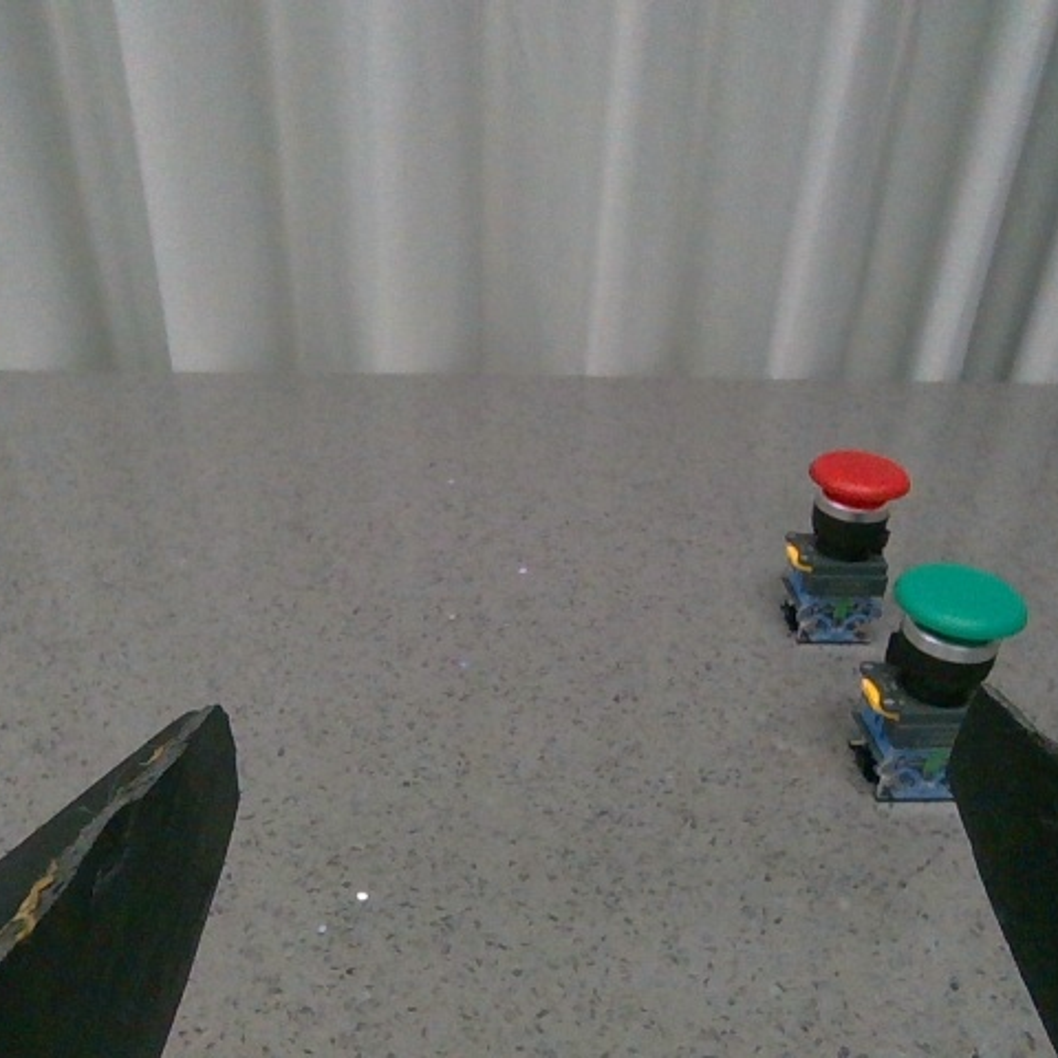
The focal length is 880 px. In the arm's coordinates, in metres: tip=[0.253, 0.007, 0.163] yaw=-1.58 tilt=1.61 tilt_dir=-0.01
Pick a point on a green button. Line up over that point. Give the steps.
Green button: at (964, 605)
Going straight down, the gripper lands: below the picture
Gap right in the picture ≈ 0.135 m
Gap up in the picture ≈ 0.148 m
Picture right, in the arm's axes = (cos(yaw), sin(yaw)) = (cos(-1.58), sin(-1.58)) = (-0.009, -1.000)
Picture up, in the arm's axes = (-sin(yaw), cos(yaw)) = (1.000, -0.009)
Move = gap right × picture right + gap up × picture up = 0.135 × (-0.009, -1.000) + 0.148 × (1.000, -0.009) = (0.147, -0.136) m
Target = tip + move = (0.253, 0.007) + (0.147, -0.136) = (0.400, -0.129) m
Distance to move = √(0.147² + (-0.136)²) = 0.200 m
Lined up already (within 0.02 m)? 0.200 ≥ 0.02, so no
